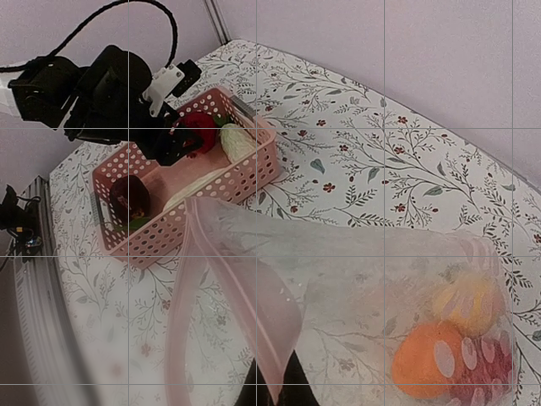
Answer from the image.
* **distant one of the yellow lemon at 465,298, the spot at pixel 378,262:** The spot at pixel 378,262.
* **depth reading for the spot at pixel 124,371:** 0.321 meters.
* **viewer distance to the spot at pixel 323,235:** 0.369 meters.
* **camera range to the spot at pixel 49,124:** 0.264 meters.
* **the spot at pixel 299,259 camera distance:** 0.353 meters.
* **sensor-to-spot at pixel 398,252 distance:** 0.330 meters.
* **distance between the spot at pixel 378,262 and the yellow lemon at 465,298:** 0.116 meters.
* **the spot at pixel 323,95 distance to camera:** 0.535 meters.
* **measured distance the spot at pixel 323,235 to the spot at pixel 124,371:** 0.340 meters.
